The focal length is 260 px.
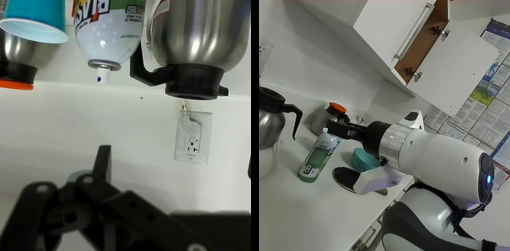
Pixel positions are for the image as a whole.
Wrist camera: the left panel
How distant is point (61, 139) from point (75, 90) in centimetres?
13.5

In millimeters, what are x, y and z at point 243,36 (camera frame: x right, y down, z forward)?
(184, -138, 396)

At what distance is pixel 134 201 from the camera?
0.093 meters

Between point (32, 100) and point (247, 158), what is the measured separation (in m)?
0.556

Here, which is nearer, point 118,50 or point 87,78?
point 118,50

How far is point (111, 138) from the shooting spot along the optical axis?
63.4cm

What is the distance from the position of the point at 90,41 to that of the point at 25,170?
22.69 inches

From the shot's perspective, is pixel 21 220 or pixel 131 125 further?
pixel 131 125

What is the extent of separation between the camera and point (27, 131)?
0.707m

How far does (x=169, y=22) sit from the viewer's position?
39.8 cm

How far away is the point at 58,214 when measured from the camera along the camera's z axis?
11.1cm

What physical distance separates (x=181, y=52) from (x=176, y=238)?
362 mm

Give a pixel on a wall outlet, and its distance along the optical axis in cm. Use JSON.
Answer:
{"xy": [192, 136], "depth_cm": 56.8}

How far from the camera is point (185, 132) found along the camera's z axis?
1.883ft

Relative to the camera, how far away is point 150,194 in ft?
1.968

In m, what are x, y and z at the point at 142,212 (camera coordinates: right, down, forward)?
(0.006, 0.030, 0.087)

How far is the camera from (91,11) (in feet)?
0.704

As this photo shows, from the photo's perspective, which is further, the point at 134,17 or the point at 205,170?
the point at 205,170
